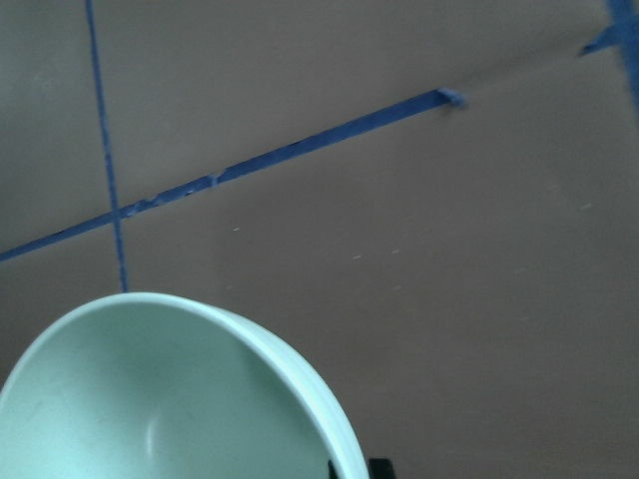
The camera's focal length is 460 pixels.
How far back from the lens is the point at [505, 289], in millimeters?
239
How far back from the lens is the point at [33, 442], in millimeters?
184
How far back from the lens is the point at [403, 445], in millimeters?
269
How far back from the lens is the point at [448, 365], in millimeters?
255
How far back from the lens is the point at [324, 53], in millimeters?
299
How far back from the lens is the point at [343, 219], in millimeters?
291
